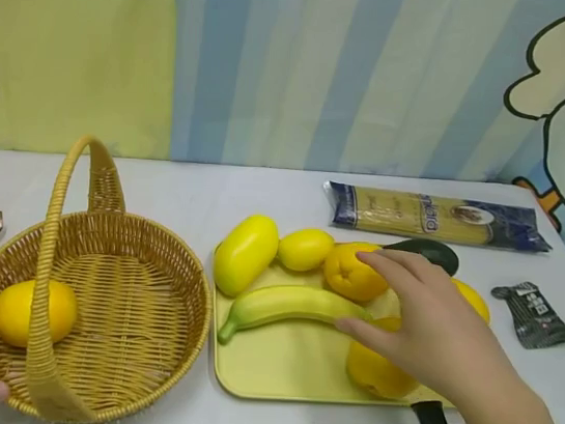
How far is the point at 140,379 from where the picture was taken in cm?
51.8

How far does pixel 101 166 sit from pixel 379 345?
0.321 m

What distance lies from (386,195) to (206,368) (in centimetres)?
38.5

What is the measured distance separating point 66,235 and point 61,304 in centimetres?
11.5

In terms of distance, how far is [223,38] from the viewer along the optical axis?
55.7 cm

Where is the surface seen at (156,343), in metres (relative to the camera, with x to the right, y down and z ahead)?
(-0.141, 0.164, 0.546)

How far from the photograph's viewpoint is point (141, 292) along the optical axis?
0.585 metres

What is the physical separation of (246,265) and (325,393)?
17.1 centimetres

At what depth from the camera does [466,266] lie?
2.377 ft

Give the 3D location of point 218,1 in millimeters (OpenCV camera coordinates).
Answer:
(-68, -258, 515)

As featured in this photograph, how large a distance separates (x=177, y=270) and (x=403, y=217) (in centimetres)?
33.7

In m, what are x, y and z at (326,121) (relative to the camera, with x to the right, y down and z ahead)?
(0.063, -0.147, 0.728)

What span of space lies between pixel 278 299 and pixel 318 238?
0.110m

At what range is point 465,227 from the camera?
746 millimetres

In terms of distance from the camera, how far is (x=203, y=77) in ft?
1.954

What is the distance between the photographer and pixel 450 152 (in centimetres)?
79.7

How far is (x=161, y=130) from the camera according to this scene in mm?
693

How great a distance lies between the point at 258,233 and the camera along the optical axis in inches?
24.81
